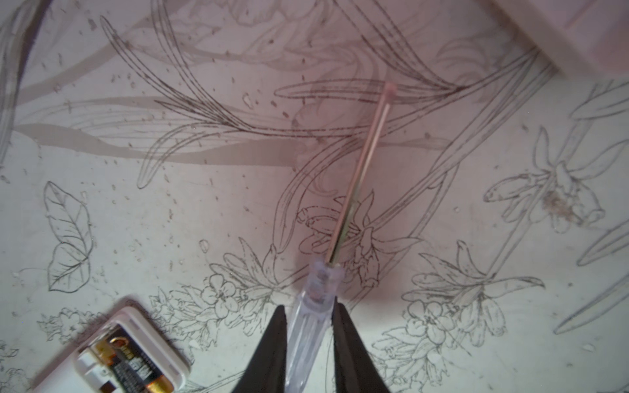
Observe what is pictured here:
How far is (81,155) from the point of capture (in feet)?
0.374

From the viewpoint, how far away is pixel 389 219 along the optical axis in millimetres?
95

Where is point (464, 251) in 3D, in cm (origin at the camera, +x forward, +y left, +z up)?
(9.2, -6.5, -2.3)

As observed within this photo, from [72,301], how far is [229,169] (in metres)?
0.134

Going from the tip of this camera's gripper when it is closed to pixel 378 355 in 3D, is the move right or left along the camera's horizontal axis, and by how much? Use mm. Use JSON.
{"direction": "right", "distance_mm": 35}

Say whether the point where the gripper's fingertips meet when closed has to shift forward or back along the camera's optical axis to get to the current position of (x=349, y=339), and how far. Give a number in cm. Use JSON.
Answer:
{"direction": "back", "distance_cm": 2.2}

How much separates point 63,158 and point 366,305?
170mm

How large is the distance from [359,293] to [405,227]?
3.6cm

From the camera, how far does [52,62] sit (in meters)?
0.107

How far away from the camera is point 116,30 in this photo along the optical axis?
0.099 m

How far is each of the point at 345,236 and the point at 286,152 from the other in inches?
1.71

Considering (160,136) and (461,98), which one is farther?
(160,136)

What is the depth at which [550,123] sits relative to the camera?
3.13 inches

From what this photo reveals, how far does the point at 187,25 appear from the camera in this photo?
93mm

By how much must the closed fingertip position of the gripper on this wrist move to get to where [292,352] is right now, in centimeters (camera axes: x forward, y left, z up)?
(2.0, 0.7, -2.7)

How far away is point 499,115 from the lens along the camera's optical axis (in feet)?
0.267

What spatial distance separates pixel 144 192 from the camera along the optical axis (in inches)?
4.41

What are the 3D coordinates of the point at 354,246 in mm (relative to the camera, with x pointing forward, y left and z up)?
(100, -21, -23)

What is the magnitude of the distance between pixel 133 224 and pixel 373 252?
0.123 metres

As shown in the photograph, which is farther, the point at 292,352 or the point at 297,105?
the point at 292,352

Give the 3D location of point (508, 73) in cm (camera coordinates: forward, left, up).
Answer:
(7.9, -7.1, 3.9)

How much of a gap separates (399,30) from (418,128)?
34 mm

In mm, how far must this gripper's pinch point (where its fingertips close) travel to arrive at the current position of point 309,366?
41

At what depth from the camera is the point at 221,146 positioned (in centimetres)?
10.1
